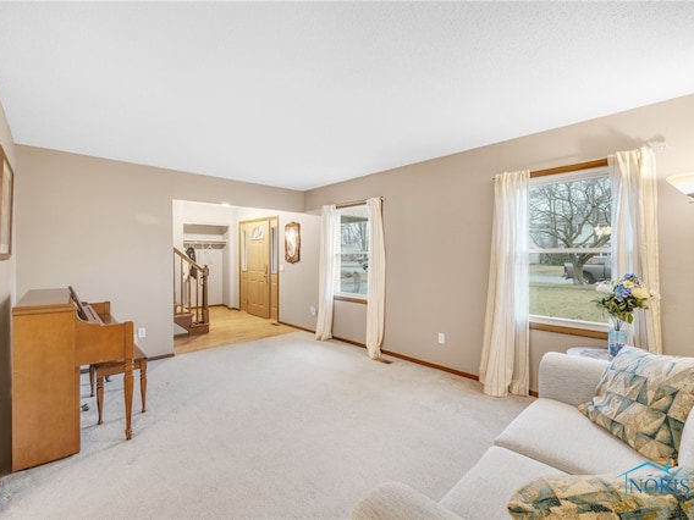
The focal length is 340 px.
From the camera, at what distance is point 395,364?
4148 mm

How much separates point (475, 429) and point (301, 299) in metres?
4.02

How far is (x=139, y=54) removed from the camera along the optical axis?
1.97 metres

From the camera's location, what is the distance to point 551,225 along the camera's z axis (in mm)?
3174

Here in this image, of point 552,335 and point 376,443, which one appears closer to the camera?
point 376,443

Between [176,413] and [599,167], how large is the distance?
13.3 ft

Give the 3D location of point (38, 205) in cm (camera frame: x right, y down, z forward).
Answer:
(-316, -56, 370)

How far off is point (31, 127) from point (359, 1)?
3.24 m

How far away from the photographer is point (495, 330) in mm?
3232

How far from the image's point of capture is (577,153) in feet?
9.40

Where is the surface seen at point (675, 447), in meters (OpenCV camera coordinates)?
(1.30, 0.74, 1.30)

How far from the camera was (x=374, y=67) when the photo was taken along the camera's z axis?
2057 mm

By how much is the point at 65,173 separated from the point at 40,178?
0.21 m

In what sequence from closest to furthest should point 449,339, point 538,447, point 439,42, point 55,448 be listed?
1. point 538,447
2. point 439,42
3. point 55,448
4. point 449,339

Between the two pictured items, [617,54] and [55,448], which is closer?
[617,54]

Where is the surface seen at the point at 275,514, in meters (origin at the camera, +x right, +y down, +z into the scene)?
(-0.36, 1.30, 1.77)

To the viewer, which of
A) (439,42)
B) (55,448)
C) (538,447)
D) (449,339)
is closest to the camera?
(538,447)

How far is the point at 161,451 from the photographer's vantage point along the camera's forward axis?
235 cm

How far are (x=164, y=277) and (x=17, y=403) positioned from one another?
2389 millimetres

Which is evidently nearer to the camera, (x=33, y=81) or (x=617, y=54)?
(x=617, y=54)

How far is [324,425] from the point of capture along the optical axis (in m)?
2.67

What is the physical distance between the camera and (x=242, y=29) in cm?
175

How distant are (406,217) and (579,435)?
3.06m
